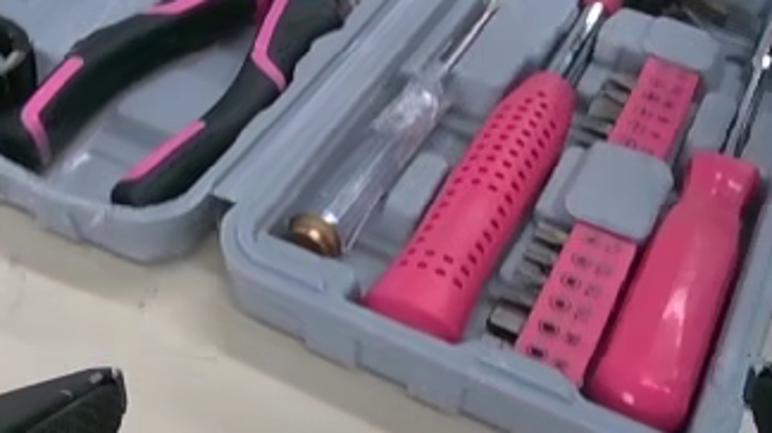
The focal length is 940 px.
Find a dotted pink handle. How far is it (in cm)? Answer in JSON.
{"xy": [430, 289], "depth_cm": 20.7}
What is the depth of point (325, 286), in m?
0.206
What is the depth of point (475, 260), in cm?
21.8
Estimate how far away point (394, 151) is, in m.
0.243
